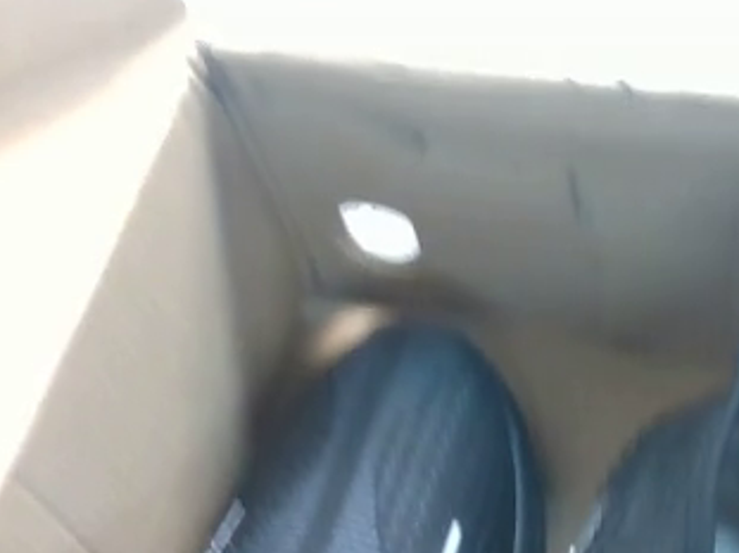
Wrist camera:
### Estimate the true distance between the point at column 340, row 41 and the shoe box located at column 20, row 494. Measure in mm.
~145 mm

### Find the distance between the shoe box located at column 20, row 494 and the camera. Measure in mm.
~362 mm

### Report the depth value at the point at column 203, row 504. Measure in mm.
~447 mm

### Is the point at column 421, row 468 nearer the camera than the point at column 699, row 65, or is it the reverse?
the point at column 699, row 65

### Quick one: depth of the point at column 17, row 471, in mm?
~360 mm

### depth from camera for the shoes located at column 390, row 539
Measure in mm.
~390 mm

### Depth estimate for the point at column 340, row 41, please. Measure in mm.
~388 mm

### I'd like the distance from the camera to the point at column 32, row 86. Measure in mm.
~456 mm

